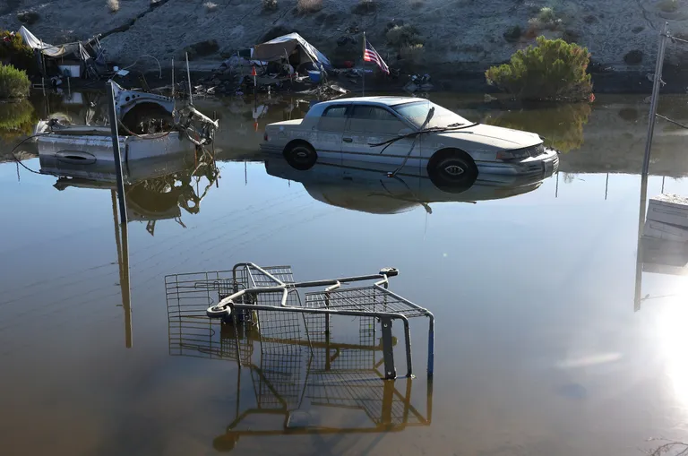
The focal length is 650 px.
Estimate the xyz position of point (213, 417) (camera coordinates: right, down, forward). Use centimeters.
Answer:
(-94, 137, 470)

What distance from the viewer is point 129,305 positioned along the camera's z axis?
6.72 m

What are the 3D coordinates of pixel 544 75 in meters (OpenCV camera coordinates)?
(8.42, -6.40, 27.39)

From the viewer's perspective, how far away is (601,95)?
30.6 metres

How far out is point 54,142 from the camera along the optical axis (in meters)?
14.2

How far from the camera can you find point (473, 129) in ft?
40.4

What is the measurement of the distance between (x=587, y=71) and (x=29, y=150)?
2925cm

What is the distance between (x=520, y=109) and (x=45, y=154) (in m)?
17.3

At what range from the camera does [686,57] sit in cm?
3497

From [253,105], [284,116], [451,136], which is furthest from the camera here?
[253,105]

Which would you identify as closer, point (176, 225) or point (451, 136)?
point (176, 225)

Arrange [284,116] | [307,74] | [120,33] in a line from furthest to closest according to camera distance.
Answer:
[120,33] → [307,74] → [284,116]

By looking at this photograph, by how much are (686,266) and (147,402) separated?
6.01 meters

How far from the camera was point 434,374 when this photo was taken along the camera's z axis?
207 inches

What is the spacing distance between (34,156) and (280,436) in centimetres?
1391

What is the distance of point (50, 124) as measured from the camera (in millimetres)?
14992

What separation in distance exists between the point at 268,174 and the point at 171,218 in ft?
11.5

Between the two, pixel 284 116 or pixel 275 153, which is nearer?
pixel 275 153

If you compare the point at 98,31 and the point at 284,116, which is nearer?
the point at 284,116

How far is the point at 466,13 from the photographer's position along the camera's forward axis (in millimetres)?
45219

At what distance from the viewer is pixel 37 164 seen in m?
14.8

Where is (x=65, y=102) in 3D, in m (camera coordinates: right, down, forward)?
(-13.35, -6.02, 31.27)

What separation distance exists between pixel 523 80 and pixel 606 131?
390 inches
